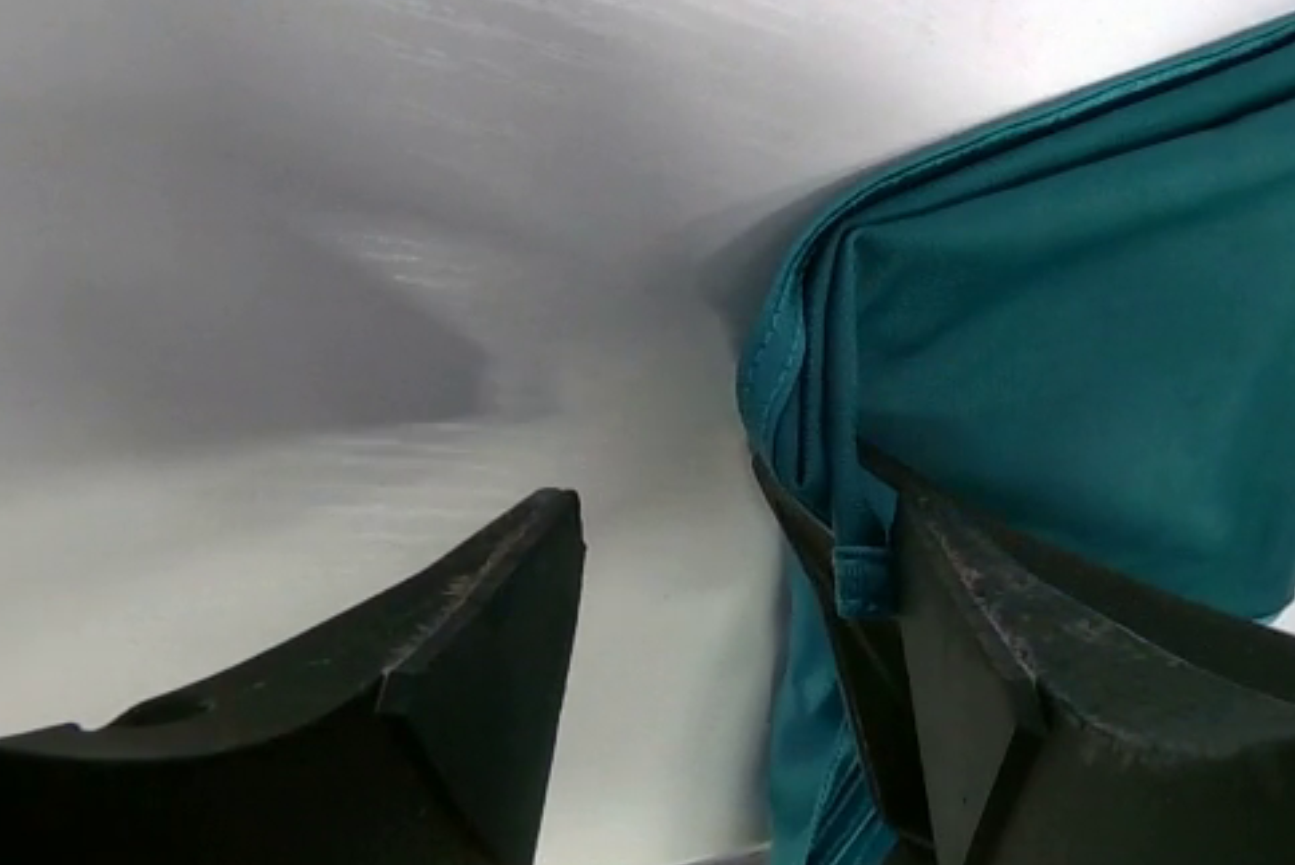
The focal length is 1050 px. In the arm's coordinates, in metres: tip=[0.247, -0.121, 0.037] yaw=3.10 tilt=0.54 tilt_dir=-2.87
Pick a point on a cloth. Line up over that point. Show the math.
Cloth: at (1111, 311)
Going straight down, the gripper lands at: (642, 379)
Gap right in the image ≈ 0.103 m
Gap up in the image ≈ -0.022 m (measured in the arm's xy plane; from this camera angle, the point appears above the landing spot)
Image right, in the arm's axes = (cos(yaw), sin(yaw)) = (cos(3.10), sin(3.10)) = (-0.999, 0.042)
Image up, in the arm's axes = (-sin(yaw), cos(yaw)) = (-0.042, -0.999)
Move = gap right * image right + gap up * image up = 0.103 * (-0.999, 0.042) + (-0.022) * (-0.042, -0.999) = (-0.102, 0.026) m
Goal = tip + move = (0.247, -0.121) + (-0.102, 0.026) = (0.145, -0.095) m
Distance to move = sqrt((-0.102)^2 + 0.026^2) = 0.105 m
Lined up already (within 0.02 m)? 0.105 >= 0.02, so no
